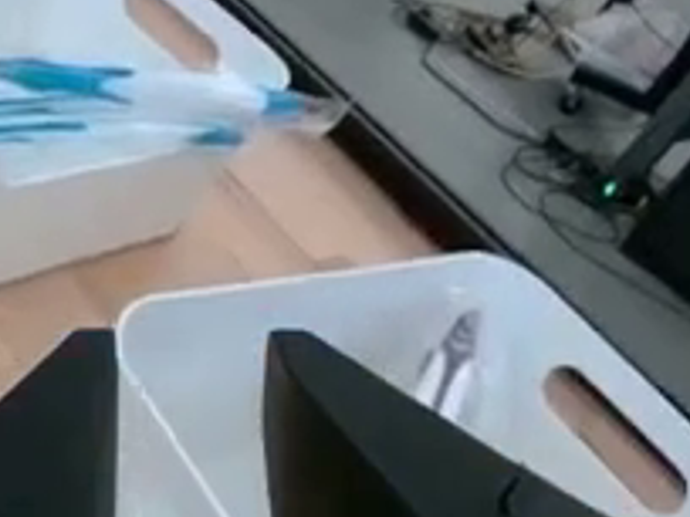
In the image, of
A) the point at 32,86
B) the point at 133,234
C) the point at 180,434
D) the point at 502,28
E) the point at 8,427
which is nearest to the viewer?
the point at 8,427

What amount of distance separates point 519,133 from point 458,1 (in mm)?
902

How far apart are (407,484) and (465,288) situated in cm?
32.5

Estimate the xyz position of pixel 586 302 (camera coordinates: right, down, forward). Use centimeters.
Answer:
(53.1, 9.6, 272.2)

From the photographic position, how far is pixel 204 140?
40.5 centimetres

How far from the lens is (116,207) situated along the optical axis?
1.316ft

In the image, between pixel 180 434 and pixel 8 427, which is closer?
pixel 8 427

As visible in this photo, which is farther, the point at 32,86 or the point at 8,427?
the point at 32,86

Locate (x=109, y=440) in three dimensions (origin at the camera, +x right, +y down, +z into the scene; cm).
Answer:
(-1.8, 1.4, 8.5)

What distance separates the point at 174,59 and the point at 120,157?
0.10 metres

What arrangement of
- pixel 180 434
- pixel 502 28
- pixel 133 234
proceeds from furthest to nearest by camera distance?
pixel 502 28, pixel 133 234, pixel 180 434

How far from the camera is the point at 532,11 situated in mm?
4033

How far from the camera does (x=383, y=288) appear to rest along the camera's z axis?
14.44 inches

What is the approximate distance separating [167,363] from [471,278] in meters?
0.14

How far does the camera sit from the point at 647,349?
8.855 ft

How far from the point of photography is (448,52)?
11.712ft

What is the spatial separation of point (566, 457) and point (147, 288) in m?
0.16

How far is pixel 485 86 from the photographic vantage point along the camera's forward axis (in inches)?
138.37

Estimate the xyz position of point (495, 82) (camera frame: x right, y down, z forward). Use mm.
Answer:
(444, -548, 3561)

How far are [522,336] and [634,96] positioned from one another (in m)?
3.35

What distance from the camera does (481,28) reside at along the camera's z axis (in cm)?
378.3

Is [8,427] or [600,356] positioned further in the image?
[600,356]

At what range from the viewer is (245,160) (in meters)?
0.54
